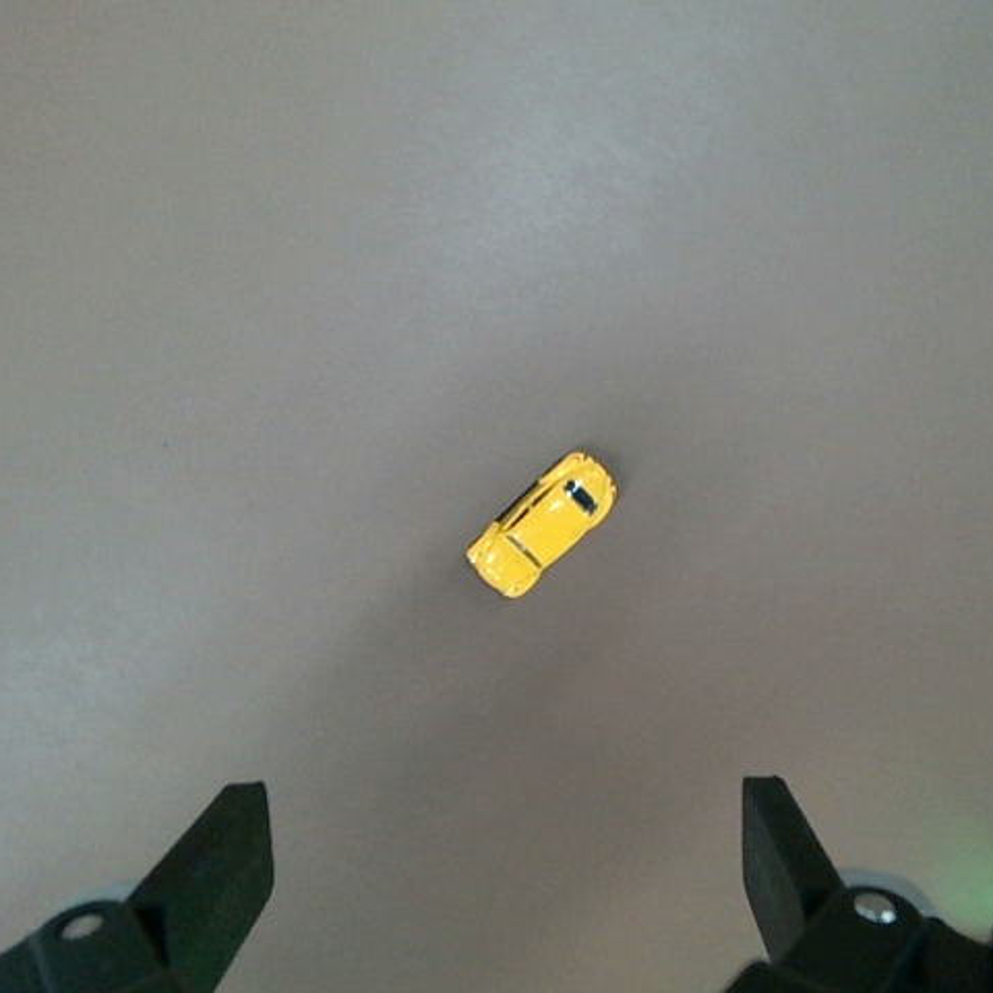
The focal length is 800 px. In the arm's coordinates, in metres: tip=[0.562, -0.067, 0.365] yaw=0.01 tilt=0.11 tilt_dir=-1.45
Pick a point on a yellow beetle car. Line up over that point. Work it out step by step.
Yellow beetle car: at (569, 497)
Going straight down, the gripper lands at: (533, 461)
Gap right in the image ≈ 0.023 m
Gap up in the image ≈ -0.018 m
Image right, in the arm's axes = (cos(yaw), sin(yaw)) = (cos(0.01), sin(0.01)) = (1.000, 0.010)
Image up, in the arm's axes = (-sin(yaw), cos(yaw)) = (-0.010, 1.000)
Move = gap right * image right + gap up * image up = 0.023 * (1.000, 0.010) + (-0.018) * (-0.010, 1.000) = (0.023, -0.018) m
Goal = tip + move = (0.562, -0.067) + (0.023, -0.018) = (0.585, -0.085) m
Distance to move = sqrt(0.023^2 + (-0.018)^2) = 0.029 m
Lined up to begin with (within 0.02 m)? 0.029 >= 0.02, so no
